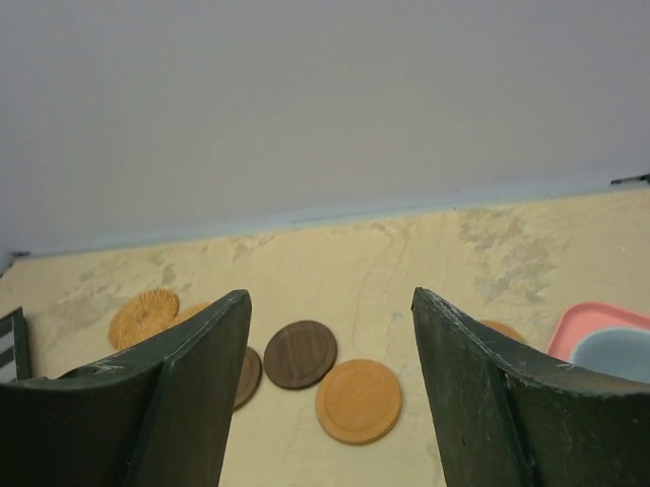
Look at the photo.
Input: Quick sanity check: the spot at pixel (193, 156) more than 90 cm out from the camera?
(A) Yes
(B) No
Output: B
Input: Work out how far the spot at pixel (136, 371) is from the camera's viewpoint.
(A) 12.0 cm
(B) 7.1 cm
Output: B
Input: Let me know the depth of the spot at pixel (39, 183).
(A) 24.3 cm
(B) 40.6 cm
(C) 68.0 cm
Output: C
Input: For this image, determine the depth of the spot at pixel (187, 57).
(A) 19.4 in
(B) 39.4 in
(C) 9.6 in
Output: A
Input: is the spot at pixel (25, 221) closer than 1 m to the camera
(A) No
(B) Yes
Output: B
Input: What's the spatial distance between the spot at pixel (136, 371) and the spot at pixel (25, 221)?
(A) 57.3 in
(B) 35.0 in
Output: B
